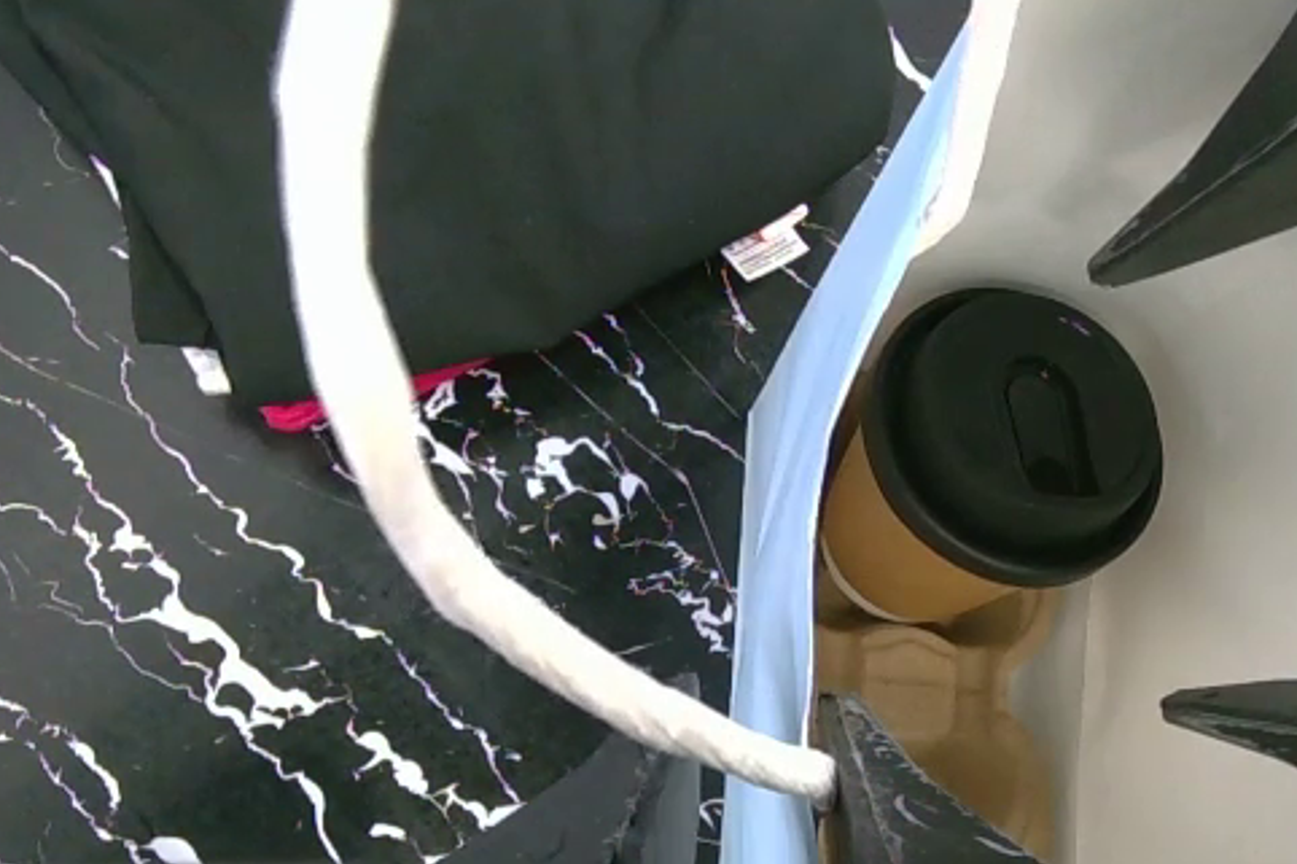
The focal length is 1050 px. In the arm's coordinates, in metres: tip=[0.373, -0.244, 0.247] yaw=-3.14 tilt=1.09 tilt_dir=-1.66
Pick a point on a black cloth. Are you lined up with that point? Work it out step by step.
Black cloth: pixel (617, 95)
Where the gripper would land if it went straight down: (651, 769)
Offset right in the image ≈ -0.026 m
Offset up in the image ≈ 0.222 m
Image right, in the arm's axes = (cos(yaw), sin(yaw)) = (cos(-3.14), sin(-3.14)) = (-1.000, -0.002)
Image up, in the arm's axes = (-sin(yaw), cos(yaw)) = (0.002, -1.000)
Move = offset right × image right + offset up × image up = -0.026 × (-1.000, -0.002) + 0.222 × (0.002, -1.000) = (0.026, -0.222) m
New position = tip + move = (0.373, -0.244) + (0.026, -0.222) = (0.399, -0.466) m
Length of the move = √(0.026² + (-0.222)²) = 0.224 m
Lined up (within 0.02 m)? 0.224 ≥ 0.02, so no
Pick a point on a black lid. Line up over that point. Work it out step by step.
Black lid: pixel (1010, 418)
Where the gripper would land if it went straight down: (651, 769)
Offset right in the image ≈ 0.084 m
Offset up in the image ≈ 0.091 m
Image right, in the arm's axes = (cos(yaw), sin(yaw)) = (cos(-3.14), sin(-3.14)) = (-1.000, -0.002)
Image up, in the arm's axes = (-sin(yaw), cos(yaw)) = (0.002, -1.000)
Move = offset right × image right + offset up × image up = 0.084 × (-1.000, -0.002) + 0.091 × (0.002, -1.000) = (-0.084, -0.091) m
New position = tip + move = (0.373, -0.244) + (-0.084, -0.091) = (0.289, -0.335) m
Length of the move = √((-0.084)² + (-0.091)²) = 0.124 m
Lined up before moving (within 0.02 m)? 0.124 ≥ 0.02, so no
